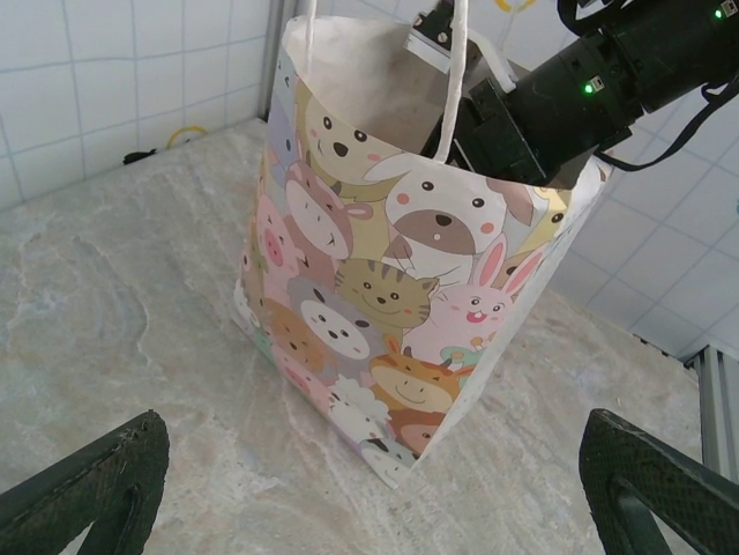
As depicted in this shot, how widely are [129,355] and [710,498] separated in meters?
0.392

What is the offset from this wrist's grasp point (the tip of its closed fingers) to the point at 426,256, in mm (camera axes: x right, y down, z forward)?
(25, -44, 110)

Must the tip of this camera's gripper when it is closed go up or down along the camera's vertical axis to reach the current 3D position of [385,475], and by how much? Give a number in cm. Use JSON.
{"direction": "down", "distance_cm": 11.8}

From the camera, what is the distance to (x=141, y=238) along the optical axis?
459 millimetres

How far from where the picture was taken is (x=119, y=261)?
43.1 centimetres

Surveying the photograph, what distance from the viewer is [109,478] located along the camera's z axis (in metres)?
0.075

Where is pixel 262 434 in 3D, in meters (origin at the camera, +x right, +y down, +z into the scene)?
(-0.082, 0.120, 0.352)

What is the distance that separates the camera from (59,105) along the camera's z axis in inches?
17.94

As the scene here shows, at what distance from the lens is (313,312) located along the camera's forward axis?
10.99 inches

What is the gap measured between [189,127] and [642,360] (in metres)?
0.667

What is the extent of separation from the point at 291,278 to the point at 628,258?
50.5 centimetres

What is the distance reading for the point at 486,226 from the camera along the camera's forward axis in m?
0.184

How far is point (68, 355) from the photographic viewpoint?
1.158ft

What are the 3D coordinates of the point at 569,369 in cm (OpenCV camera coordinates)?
(22.3, 9.9, 49.8)

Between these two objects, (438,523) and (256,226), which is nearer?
(256,226)

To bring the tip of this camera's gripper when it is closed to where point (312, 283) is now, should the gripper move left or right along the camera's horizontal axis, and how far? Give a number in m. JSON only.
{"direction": "left", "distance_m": 0.034}

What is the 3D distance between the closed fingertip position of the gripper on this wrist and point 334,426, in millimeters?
283

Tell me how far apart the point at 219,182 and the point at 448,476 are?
42.2 cm

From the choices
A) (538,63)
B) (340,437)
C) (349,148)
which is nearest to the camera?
(349,148)

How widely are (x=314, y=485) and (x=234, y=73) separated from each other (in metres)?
0.568

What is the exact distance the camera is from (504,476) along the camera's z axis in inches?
15.13

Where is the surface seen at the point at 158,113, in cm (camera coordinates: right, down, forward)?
(-26.6, -21.0, 57.1)

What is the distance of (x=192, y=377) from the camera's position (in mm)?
369

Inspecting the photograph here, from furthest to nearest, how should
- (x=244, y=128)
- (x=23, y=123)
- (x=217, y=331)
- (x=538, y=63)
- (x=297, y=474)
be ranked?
(x=244, y=128) > (x=538, y=63) > (x=23, y=123) > (x=217, y=331) > (x=297, y=474)

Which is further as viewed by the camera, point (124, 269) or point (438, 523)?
point (124, 269)

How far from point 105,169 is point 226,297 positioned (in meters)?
0.262

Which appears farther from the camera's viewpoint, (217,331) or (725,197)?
(725,197)
